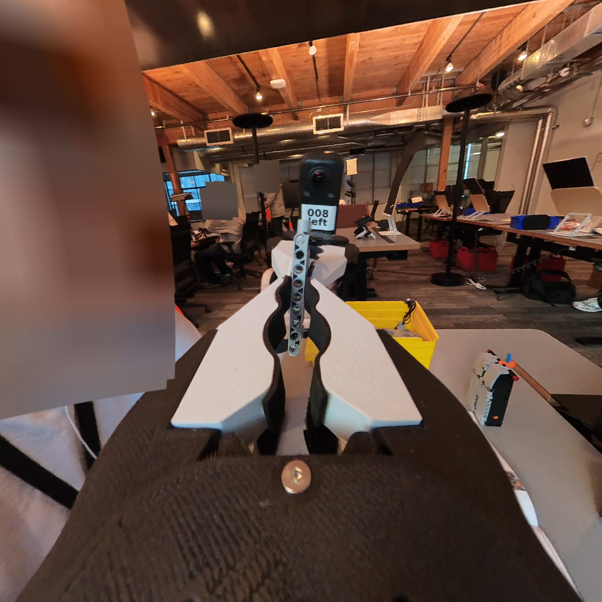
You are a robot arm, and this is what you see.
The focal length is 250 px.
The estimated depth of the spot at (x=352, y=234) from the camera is 231 cm.
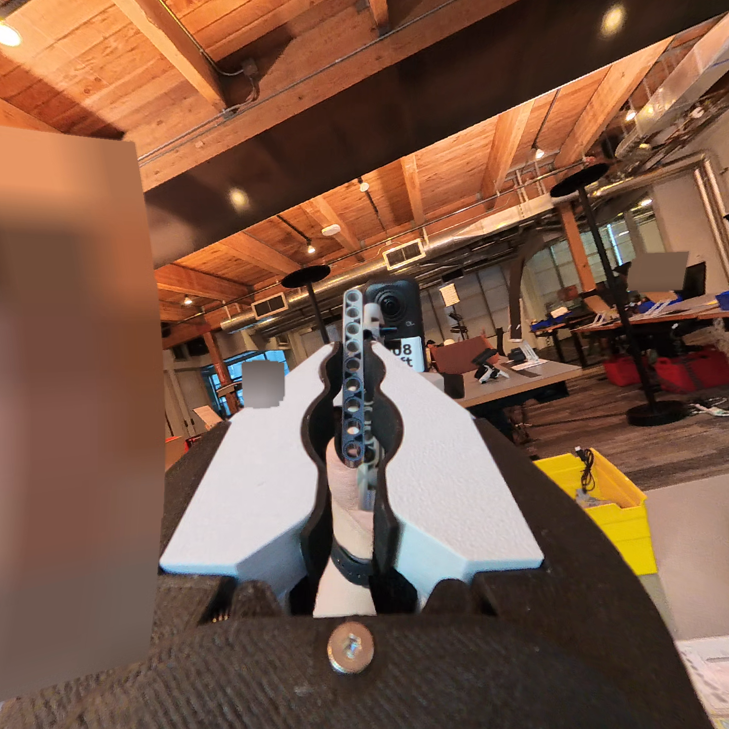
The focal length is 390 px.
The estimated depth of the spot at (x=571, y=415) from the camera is 378 cm.
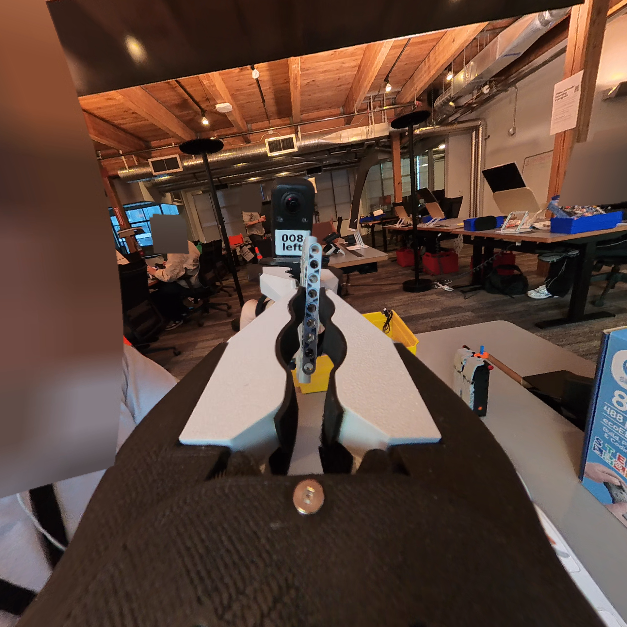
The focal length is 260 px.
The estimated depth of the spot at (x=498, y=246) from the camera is 234 cm.
